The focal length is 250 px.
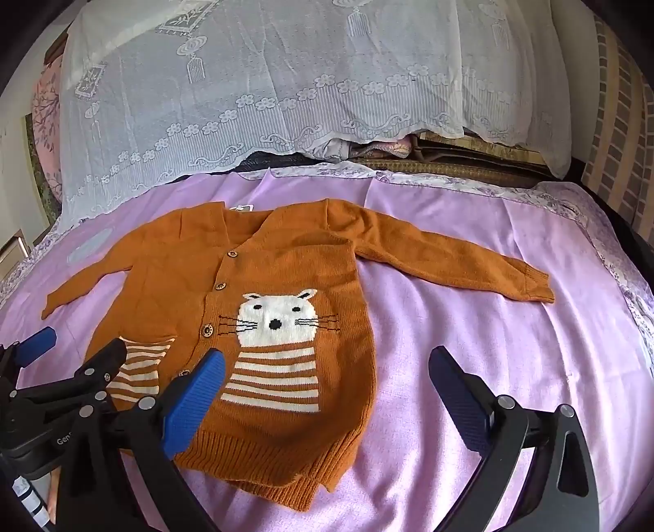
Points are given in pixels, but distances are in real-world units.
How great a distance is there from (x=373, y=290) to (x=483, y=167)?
57.9 centimetres

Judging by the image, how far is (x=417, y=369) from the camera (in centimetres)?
18.3

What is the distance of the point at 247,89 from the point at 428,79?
0.460 m

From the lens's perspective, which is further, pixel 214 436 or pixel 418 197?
pixel 418 197

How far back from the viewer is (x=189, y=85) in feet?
1.527

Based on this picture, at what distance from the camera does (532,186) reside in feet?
1.728

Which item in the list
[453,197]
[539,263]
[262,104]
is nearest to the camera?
[539,263]

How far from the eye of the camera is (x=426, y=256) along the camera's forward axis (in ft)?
0.982

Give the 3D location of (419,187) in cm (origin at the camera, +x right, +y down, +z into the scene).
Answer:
(17.0, -17.0, 42.5)

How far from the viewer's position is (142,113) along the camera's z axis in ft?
1.575

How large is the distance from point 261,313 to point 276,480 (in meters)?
0.141

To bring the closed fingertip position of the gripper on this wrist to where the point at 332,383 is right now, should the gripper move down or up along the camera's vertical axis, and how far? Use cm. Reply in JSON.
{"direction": "down", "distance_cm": 4.0}

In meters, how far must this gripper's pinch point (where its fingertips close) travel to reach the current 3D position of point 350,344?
0.071

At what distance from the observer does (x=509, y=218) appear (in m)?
0.344

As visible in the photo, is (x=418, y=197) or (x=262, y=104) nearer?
(x=418, y=197)

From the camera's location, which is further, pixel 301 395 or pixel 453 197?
pixel 453 197

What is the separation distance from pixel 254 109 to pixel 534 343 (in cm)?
74.4

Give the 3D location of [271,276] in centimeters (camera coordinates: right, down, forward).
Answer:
(-6.3, -0.3, 27.5)

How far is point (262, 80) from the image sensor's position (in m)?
0.489

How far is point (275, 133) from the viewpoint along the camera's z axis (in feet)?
1.920

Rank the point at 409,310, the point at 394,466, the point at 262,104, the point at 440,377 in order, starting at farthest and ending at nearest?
1. the point at 262,104
2. the point at 409,310
3. the point at 394,466
4. the point at 440,377

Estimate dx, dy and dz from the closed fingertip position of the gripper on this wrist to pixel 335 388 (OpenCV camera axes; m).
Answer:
(0.004, 0.042, 0.040)

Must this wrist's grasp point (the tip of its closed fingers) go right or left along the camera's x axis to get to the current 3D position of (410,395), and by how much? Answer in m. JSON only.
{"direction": "right", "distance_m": 0.060}

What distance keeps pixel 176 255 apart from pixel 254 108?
0.475 m

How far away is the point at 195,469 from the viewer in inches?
4.33

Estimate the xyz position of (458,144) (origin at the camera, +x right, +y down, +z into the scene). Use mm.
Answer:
(338, -349, 525)

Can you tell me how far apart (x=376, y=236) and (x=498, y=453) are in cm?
31.5
